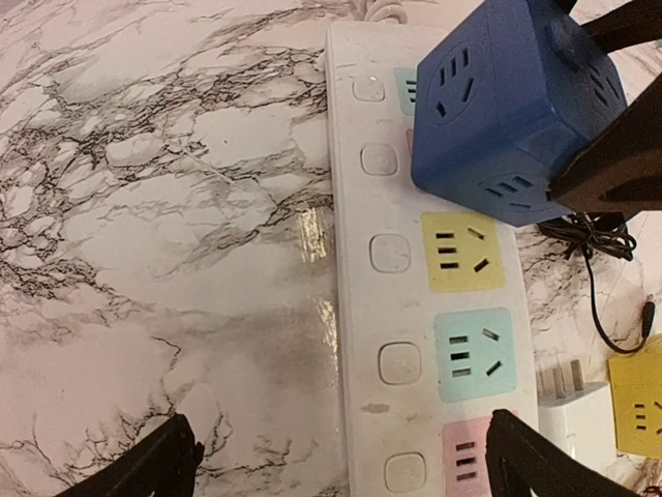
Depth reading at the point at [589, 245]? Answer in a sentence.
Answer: The photo places the point at [589, 245] at a depth of 16.2 cm.
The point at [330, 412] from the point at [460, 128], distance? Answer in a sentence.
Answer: Between the point at [330, 412] and the point at [460, 128], the distance is 12.2 cm.
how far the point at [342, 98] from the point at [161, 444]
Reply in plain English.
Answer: Straight-line distance, the point at [342, 98] to the point at [161, 444]: 15.4 cm.
